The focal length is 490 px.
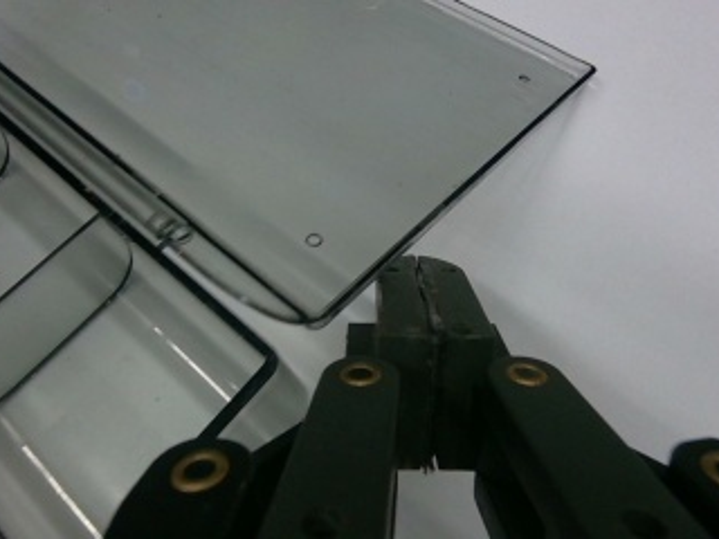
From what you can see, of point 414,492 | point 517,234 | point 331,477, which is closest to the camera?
point 331,477

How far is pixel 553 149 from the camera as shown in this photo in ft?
0.453

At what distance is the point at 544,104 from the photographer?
0.470 ft

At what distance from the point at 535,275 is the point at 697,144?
0.209 feet

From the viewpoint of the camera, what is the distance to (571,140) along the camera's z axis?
0.139m

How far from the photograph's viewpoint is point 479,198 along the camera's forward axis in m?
0.133

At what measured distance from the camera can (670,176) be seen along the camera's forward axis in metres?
0.132

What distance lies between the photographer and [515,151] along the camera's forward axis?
0.139m

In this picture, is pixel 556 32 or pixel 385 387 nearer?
pixel 385 387

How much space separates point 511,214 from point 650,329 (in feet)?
0.146

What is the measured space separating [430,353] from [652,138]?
108 millimetres

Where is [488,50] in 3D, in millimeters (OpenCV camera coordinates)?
(41, -69, 153)

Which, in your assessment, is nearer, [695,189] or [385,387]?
[385,387]

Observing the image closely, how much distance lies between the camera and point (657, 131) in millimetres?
138

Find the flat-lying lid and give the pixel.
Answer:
[270,124]

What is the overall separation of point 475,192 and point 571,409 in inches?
3.15

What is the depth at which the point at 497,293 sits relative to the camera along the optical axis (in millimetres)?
124

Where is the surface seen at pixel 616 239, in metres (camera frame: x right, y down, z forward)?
(0.068, -0.008, 0.127)
